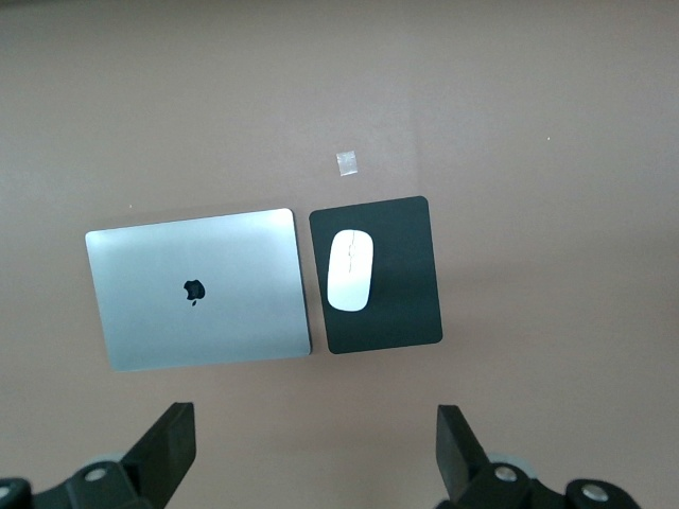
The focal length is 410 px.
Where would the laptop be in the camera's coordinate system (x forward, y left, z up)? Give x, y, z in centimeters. (58.5, 19.4, -4.6)
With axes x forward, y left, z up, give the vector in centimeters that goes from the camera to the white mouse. (55.4, -1.1, -1.4)
